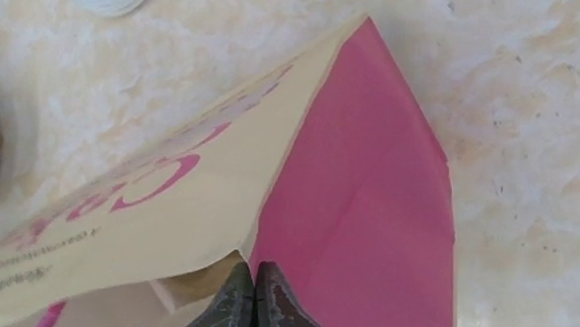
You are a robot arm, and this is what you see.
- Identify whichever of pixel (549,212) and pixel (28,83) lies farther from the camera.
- Looks like pixel (28,83).
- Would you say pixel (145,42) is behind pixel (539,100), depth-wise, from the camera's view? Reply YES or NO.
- YES.
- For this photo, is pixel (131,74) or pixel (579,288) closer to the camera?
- pixel (579,288)
